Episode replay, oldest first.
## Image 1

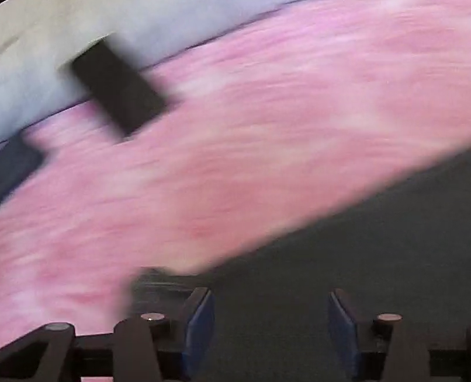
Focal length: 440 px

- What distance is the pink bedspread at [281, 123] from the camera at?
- 0.368 meters
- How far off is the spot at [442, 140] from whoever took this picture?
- 0.294 meters
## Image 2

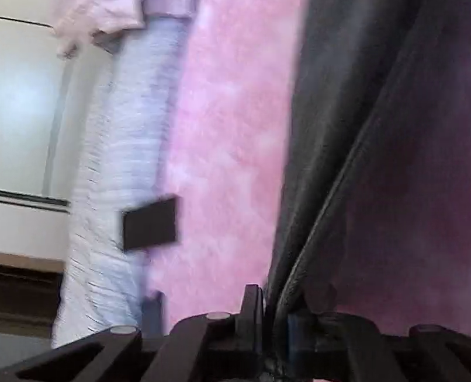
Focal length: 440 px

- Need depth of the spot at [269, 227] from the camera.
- 0.370 meters
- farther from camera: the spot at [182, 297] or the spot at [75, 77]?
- The spot at [75, 77]
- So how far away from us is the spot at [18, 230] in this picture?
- 1.918 meters
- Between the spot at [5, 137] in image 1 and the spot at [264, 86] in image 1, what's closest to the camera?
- The spot at [264, 86] in image 1
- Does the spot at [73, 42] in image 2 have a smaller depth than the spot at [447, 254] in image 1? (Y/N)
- N
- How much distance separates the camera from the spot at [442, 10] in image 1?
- 0.445 meters
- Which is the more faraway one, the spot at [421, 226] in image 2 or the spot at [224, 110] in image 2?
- The spot at [224, 110] in image 2
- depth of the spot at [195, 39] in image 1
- 0.530 meters
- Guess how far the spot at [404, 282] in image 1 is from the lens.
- 0.222 meters
